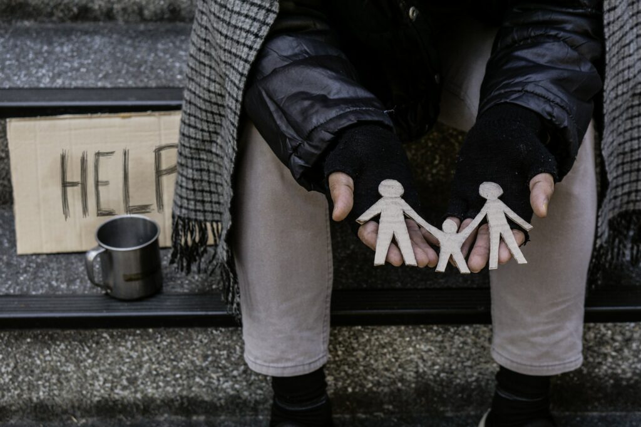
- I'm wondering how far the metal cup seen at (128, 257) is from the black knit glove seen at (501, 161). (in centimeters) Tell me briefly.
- Estimated: 53 cm.
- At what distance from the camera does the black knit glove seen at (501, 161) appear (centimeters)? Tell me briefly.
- It's 110 cm away.
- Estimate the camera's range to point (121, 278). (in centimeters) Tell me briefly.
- Approximately 142 cm.
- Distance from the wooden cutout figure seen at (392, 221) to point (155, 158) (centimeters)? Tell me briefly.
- roughly 58 cm
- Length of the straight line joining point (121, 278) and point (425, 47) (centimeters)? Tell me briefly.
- 49 cm
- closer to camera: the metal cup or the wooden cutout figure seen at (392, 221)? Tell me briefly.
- The wooden cutout figure, it seems.
